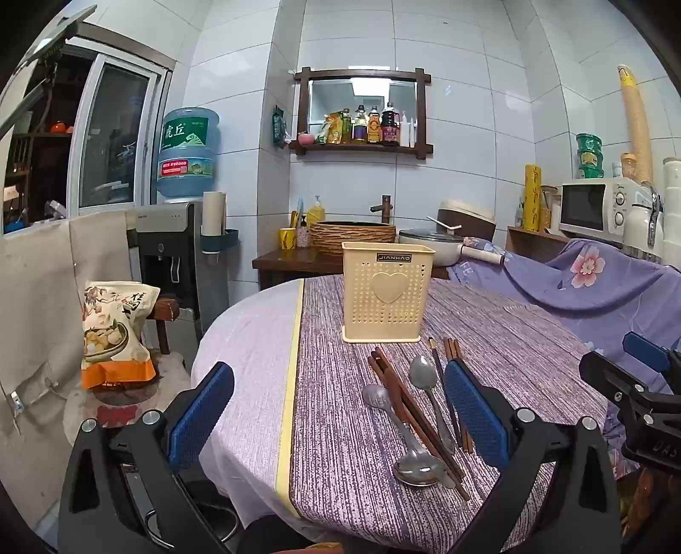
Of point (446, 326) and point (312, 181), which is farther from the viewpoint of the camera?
point (312, 181)

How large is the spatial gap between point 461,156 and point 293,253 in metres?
1.065

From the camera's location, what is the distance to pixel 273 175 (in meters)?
1.169

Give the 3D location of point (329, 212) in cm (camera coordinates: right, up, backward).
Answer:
(-5.8, 40.9, -141.3)

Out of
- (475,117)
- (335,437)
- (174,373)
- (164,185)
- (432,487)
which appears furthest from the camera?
(475,117)

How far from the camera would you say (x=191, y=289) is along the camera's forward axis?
2.957ft

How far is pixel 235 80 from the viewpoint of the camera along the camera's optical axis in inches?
34.68

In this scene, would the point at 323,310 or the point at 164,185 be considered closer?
the point at 323,310

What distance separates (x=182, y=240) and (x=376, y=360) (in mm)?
842

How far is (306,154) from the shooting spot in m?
1.335

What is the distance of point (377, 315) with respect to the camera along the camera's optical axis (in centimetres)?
41.1

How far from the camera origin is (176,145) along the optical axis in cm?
76.5

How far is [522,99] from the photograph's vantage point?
3.324ft

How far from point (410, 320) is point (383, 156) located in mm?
1164

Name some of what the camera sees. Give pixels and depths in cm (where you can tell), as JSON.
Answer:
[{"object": "water dispenser", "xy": [178, 256]}, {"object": "snack bag", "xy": [115, 332]}, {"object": "cream perforated utensil holder", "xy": [387, 292], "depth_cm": 39.7}, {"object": "basin", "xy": [353, 236]}, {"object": "pan", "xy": [447, 253], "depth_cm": 95.4}]

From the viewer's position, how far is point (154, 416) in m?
0.061

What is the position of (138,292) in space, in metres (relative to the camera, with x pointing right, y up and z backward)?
(-0.470, -0.015, -0.478)

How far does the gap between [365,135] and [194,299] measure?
1126 mm
